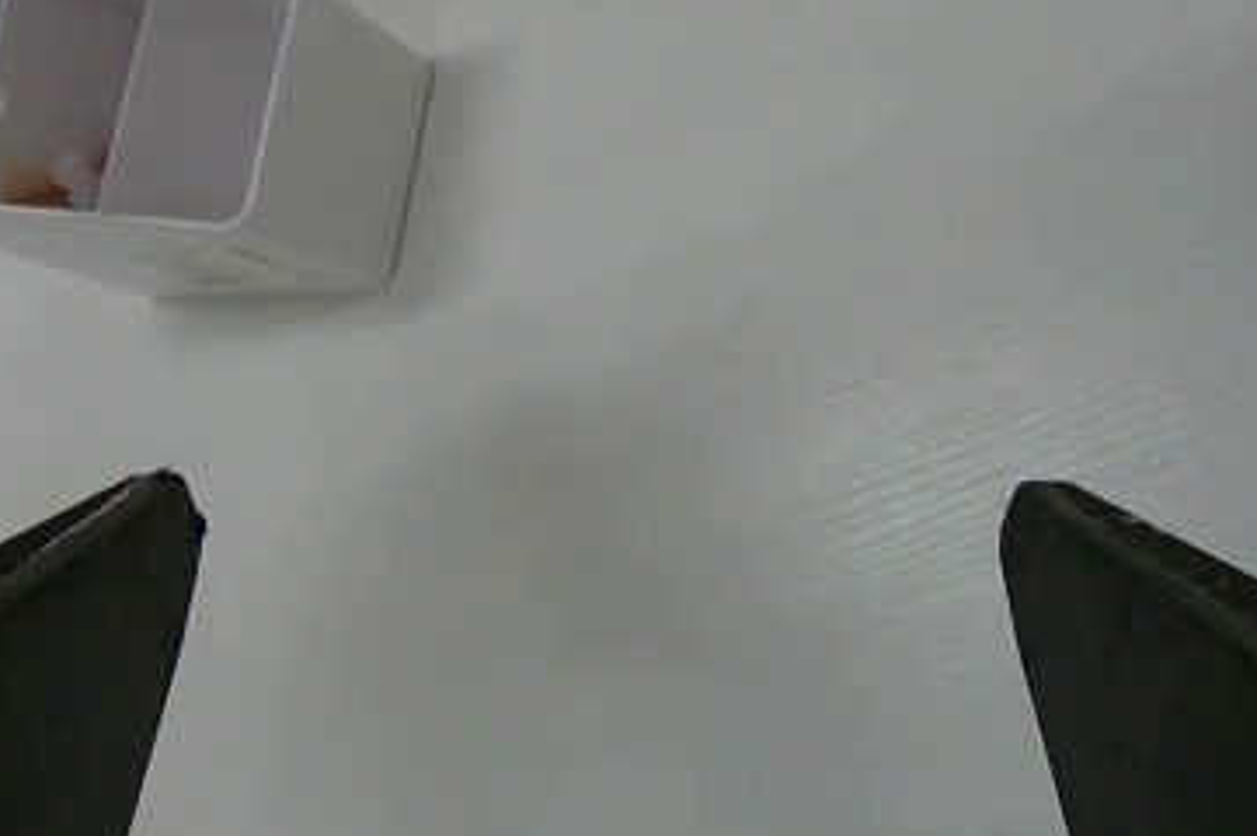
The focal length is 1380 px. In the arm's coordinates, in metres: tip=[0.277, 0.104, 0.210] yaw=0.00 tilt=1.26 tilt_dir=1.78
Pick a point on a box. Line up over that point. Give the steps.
Box: pixel (235, 155)
Going straight down, the gripper lands at: (1115, 668)
Offset right in the picture ≈ -0.262 m
Offset up in the picture ≈ 0.186 m
Picture right, in the arm's axes = (cos(yaw), sin(yaw)) = (cos(0.00), sin(0.00)) = (1.000, 0.000)
Picture up, in the arm's axes = (-sin(yaw), cos(yaw)) = (0.000, 1.000)
Move = offset right × picture right + offset up × picture up = -0.262 × (1.000, 0.000) + 0.186 × (0.000, 1.000) = (-0.262, 0.186) m
Goal = tip + move = (0.277, 0.104) + (-0.262, 0.186) = (0.015, 0.290) m
Distance to move = √((-0.262)² + 0.186²) = 0.321 m
Lined up before moving (within 0.02 m)? 0.321 ≥ 0.02, so no
